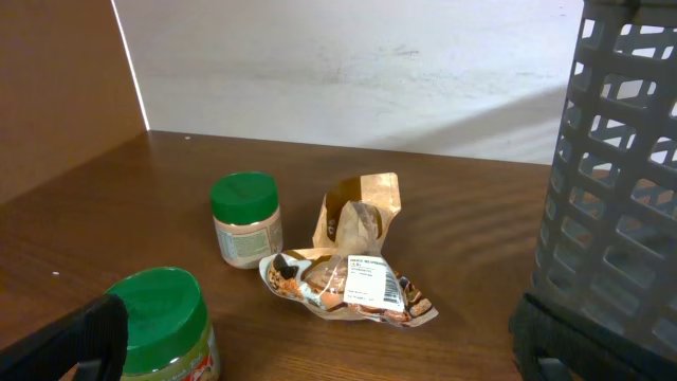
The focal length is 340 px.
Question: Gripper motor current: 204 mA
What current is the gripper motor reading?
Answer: The gripper motor current reads 204 mA.

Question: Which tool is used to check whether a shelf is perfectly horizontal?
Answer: A spirit level

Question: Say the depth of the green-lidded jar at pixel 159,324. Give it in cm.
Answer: 20.4 cm

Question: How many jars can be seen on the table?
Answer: There are two jars on the table.

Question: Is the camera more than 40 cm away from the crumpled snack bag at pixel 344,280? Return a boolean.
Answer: false

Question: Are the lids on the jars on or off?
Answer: On

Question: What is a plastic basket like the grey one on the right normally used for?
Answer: Holding or storing things

